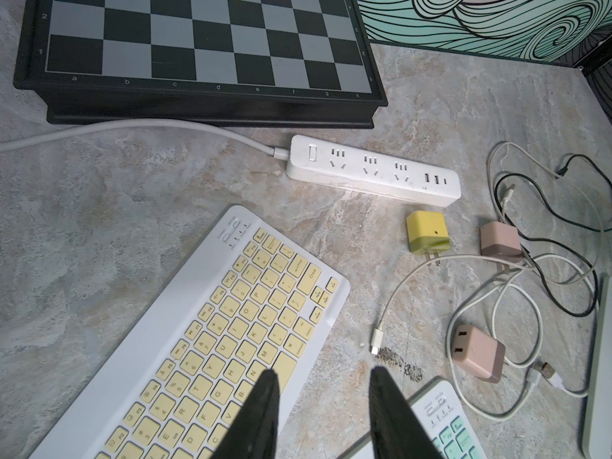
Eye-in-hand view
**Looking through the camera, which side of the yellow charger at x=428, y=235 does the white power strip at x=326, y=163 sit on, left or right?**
left

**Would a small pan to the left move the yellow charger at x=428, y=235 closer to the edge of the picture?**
yes

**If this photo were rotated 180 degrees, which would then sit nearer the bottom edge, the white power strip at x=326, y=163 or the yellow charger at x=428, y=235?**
the white power strip

